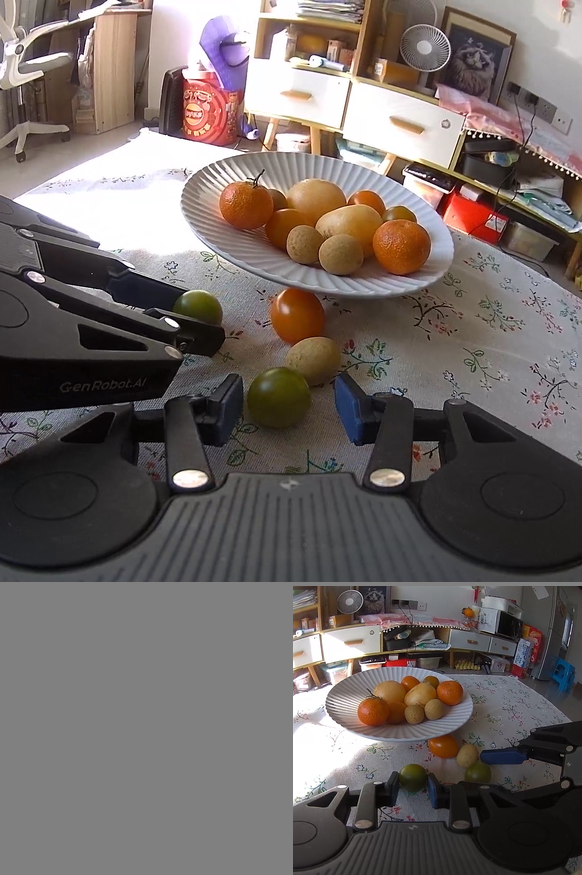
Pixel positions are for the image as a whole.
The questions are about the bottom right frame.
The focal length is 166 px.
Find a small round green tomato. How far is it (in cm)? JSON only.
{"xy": [413, 777], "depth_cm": 13.9}
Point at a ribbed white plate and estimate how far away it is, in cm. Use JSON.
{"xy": [340, 710], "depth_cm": 19.7}
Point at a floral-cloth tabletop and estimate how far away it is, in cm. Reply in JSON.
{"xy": [307, 759], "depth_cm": 16.6}
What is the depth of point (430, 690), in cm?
21.6
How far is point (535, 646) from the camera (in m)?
1.237
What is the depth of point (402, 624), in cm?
89.3
